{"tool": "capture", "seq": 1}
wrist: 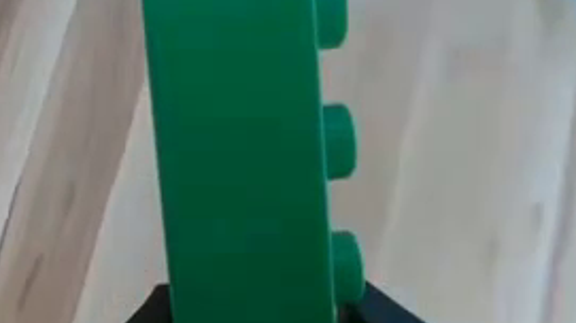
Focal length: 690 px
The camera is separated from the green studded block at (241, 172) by 9.4 cm.
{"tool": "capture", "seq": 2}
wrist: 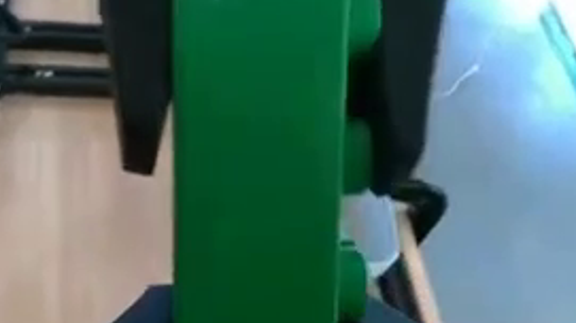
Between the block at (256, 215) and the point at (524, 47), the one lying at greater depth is the point at (524, 47).
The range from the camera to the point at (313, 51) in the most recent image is 8.7 cm.
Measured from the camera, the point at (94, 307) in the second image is 49.2 cm away.
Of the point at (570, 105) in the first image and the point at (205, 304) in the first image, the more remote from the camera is the point at (570, 105) in the first image.
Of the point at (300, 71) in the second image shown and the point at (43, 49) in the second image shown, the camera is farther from the point at (43, 49) in the second image shown.
